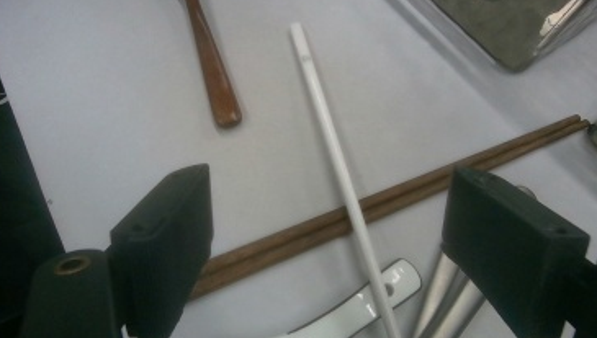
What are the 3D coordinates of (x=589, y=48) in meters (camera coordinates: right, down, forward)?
(0.181, -0.075, 0.219)

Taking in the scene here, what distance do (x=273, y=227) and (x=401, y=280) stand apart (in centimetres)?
6.9

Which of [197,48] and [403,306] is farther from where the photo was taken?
[197,48]

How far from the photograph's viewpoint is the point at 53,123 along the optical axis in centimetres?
21.2

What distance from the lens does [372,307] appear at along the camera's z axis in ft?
0.564

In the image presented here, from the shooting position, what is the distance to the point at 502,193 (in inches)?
3.24

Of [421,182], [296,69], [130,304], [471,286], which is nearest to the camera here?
[130,304]

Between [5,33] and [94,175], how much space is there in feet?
0.435

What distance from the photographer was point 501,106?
0.680ft

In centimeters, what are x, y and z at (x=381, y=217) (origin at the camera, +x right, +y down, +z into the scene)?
(4.4, 2.6, 18.7)

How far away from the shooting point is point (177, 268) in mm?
76

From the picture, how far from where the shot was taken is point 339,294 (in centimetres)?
17.5

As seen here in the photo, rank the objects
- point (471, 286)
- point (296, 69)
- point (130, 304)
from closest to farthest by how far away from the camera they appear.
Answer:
point (130, 304)
point (471, 286)
point (296, 69)

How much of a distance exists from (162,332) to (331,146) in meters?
0.143

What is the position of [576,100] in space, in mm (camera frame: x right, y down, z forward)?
(163, -40, 207)

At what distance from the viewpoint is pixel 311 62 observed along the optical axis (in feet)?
0.721

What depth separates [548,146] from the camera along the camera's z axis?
19.8cm

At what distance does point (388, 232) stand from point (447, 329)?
51mm

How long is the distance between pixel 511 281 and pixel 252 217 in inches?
5.24

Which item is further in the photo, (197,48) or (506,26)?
(197,48)

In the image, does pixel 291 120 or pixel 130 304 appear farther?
pixel 291 120

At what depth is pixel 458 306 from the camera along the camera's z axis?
0.552 ft

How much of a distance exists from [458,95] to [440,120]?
2.1 cm
